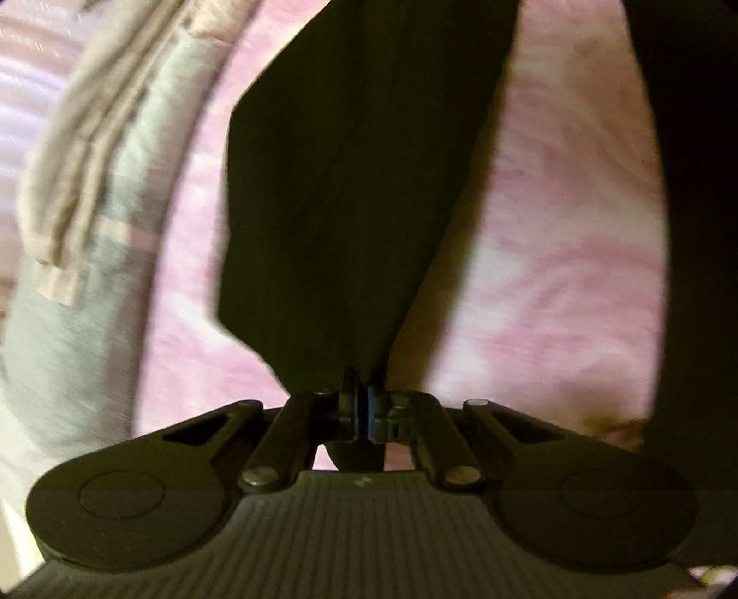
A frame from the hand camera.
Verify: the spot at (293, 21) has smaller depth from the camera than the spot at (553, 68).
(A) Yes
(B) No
B
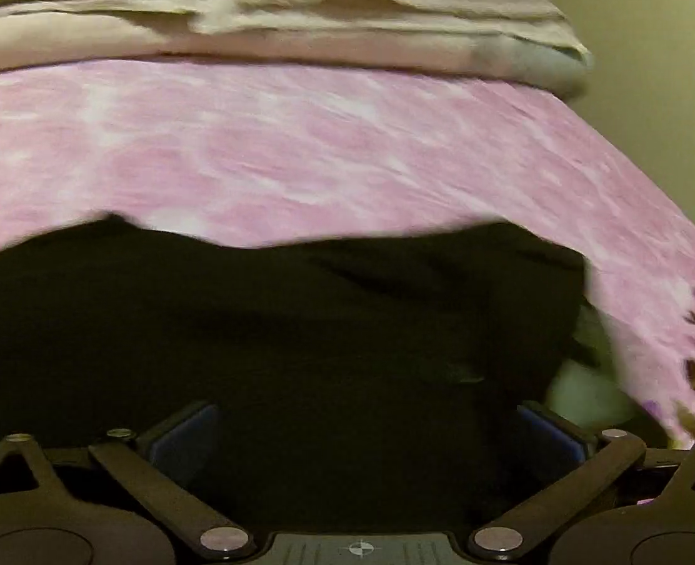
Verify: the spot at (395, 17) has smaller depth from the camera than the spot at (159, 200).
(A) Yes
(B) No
B
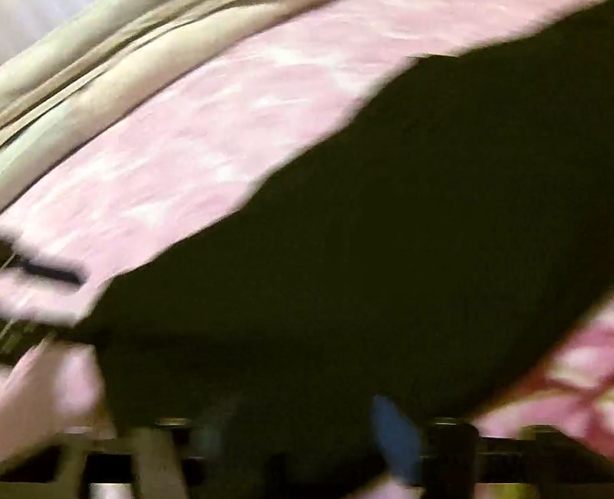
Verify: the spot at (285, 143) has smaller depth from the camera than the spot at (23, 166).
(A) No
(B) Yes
B
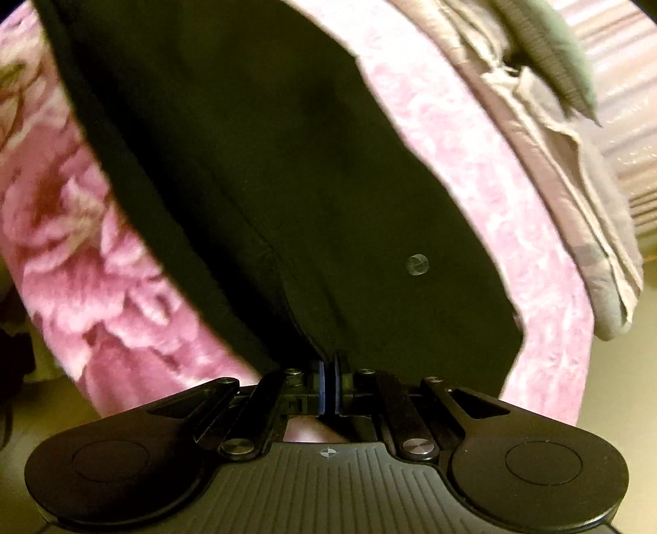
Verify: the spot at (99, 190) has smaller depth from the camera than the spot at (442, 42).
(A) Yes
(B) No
A
